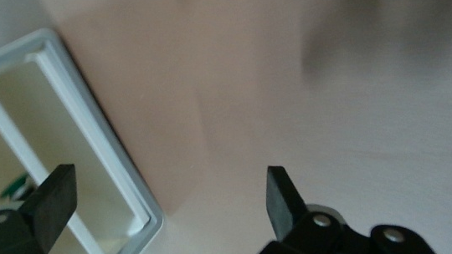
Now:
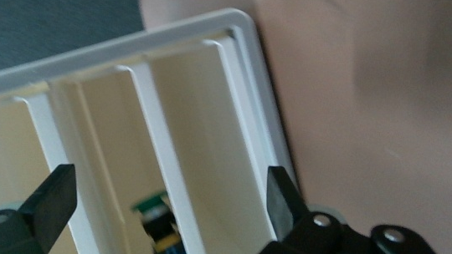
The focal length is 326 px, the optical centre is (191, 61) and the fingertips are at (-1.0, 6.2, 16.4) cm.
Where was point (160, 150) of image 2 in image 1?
[17, 147]
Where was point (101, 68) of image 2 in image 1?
out of view
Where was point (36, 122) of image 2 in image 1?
out of view
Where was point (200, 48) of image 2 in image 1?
[24, 61]
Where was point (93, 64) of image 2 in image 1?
out of view
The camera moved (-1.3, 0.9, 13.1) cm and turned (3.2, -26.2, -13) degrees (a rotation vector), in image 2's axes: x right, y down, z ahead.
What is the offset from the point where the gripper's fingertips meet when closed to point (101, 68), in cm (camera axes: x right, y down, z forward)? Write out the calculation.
Same point in image 1: out of view, so can't triangulate
Estimated depth ≈ 20.9 cm
Right of the camera = (x - centre x) * depth / focal length = (101 - 191) * 20.9 / 326 = -5.8 cm
Down from the camera = (y - centre y) * depth / focal length = (68 - 61) * 20.9 / 326 = 0.4 cm
From the fingertips = (right, down, depth) - fingertips = (-5.8, 0.4, 20.9) - (-1.0, 6.2, 16.4) = (-4.8, -5.8, 4.5) cm
Between the fingers? no
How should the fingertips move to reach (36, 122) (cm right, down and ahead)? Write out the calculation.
Same point in image 1: out of view, so can't triangulate
Estimated depth ≈ 20.2 cm
Right of the camera = (x - centre x) * depth / focal length = (36 - 191) * 20.2 / 326 = -9.6 cm
Down from the camera = (y - centre y) * depth / focal length = (122 - 61) * 20.2 / 326 = 3.8 cm
From the fingertips = (right, down, depth) - fingertips = (-9.6, 3.8, 20.2) - (-1.0, 6.2, 16.4) = (-8.6, -2.4, 3.8) cm
Between the fingers? no
